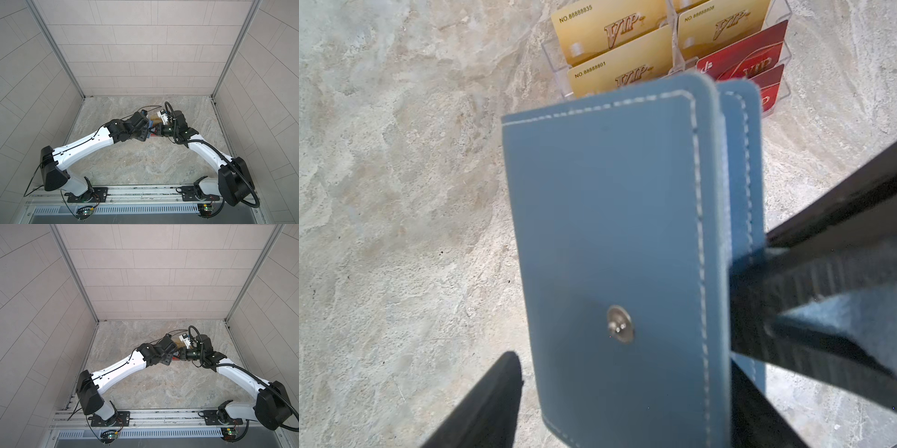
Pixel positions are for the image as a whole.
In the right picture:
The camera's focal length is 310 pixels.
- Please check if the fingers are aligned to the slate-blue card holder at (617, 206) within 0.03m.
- No.
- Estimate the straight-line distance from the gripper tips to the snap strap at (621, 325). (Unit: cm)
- 2.3cm.
